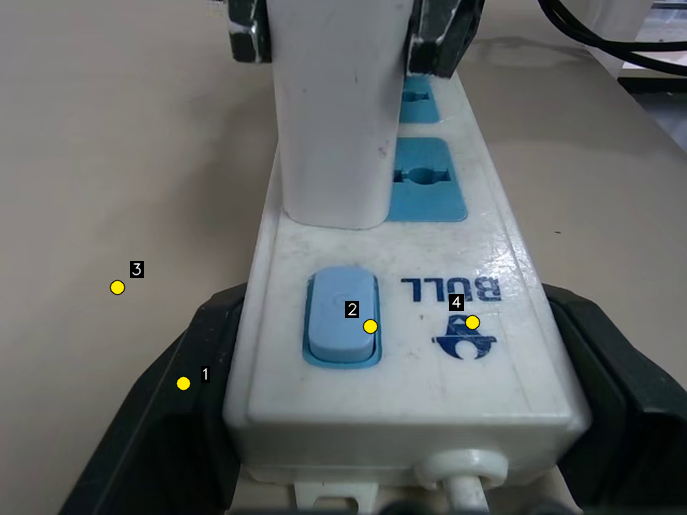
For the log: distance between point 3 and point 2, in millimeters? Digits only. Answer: 69
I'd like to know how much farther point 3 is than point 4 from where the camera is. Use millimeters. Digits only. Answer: 31
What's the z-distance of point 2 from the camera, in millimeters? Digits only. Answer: 70
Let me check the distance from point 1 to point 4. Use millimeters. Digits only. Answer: 48
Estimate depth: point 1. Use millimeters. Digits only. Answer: 64
